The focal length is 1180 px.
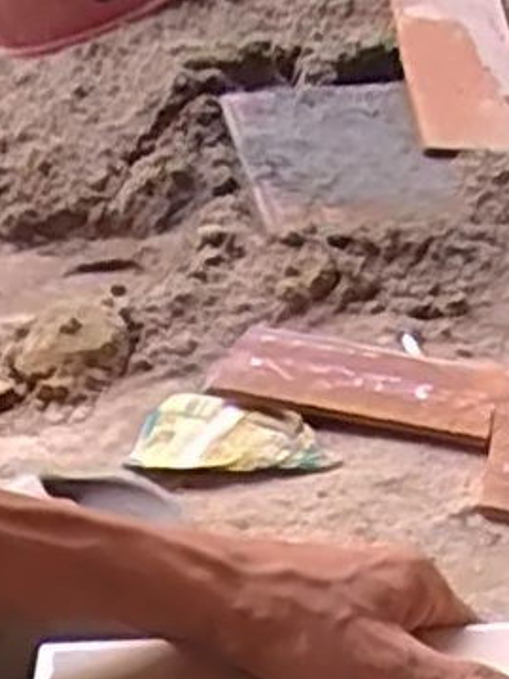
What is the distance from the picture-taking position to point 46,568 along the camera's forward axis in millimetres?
431

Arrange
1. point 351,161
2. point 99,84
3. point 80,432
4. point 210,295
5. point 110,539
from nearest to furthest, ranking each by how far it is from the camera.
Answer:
point 110,539 < point 80,432 < point 210,295 < point 351,161 < point 99,84

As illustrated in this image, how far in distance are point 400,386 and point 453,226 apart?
0.207 m

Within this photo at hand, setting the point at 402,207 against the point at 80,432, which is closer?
the point at 80,432

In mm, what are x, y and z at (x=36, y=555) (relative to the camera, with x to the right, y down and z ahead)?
(-79, 79, 433)

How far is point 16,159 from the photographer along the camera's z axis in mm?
1093

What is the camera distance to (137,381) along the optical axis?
2.800ft

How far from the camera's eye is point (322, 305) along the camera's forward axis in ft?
3.003

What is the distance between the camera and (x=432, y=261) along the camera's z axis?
0.943 metres

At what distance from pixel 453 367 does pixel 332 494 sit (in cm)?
16.8

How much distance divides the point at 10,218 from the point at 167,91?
0.183m

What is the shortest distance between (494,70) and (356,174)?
0.190 meters

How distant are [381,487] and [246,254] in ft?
0.933

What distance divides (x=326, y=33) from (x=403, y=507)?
1.907 ft

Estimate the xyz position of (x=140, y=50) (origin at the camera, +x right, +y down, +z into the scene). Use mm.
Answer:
(-108, -278, 1149)

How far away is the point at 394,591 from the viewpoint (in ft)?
1.546

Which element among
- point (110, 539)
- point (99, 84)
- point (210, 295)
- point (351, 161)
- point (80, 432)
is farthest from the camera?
point (99, 84)

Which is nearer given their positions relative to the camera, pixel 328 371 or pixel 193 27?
pixel 328 371

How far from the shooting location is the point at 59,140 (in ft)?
3.577

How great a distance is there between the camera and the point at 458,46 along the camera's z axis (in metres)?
1.110

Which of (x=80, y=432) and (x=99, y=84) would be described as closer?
(x=80, y=432)

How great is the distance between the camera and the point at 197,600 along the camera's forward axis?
446mm

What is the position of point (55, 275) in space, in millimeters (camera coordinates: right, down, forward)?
(-170, -55, 1030)
